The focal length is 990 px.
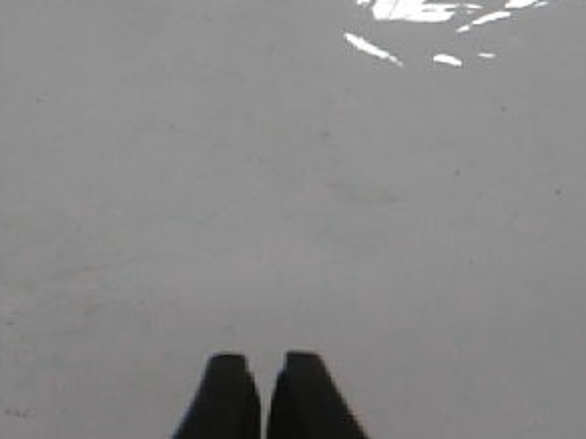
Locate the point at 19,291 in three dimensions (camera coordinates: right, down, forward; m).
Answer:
(-0.061, 0.016, 0.221)

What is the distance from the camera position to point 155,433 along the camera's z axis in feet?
0.692

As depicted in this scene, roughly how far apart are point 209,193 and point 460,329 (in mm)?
61

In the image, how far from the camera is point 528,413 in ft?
0.663

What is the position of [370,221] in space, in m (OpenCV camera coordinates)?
(0.017, 0.000, 0.214)

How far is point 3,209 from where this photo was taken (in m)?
0.225

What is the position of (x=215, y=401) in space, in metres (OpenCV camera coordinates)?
(-0.008, 0.018, 0.099)

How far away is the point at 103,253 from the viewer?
220 millimetres

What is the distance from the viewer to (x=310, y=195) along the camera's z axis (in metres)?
0.217

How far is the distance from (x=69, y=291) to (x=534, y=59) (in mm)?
115

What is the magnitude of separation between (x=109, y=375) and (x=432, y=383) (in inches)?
2.69

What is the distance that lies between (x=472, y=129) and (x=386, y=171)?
0.068 ft

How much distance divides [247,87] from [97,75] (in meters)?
0.036

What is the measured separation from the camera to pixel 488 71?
21.8 centimetres

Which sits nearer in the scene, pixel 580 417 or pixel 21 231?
pixel 580 417

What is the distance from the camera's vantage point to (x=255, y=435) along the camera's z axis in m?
0.094

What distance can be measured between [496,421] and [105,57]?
11.8 cm

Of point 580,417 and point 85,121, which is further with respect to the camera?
point 85,121

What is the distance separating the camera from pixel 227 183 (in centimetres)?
22.0

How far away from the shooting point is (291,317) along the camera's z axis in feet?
0.696
